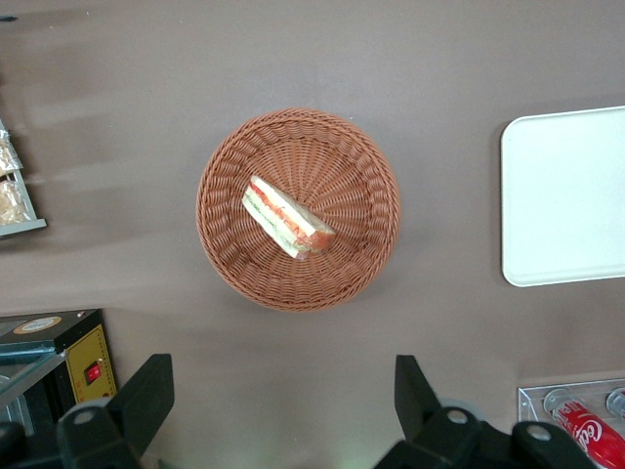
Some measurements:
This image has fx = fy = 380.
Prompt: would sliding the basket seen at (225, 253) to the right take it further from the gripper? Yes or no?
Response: no

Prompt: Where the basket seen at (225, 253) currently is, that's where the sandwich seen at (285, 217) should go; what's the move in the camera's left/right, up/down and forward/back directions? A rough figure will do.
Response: left by 98 millimeters, down by 50 millimeters, forward by 77 millimeters

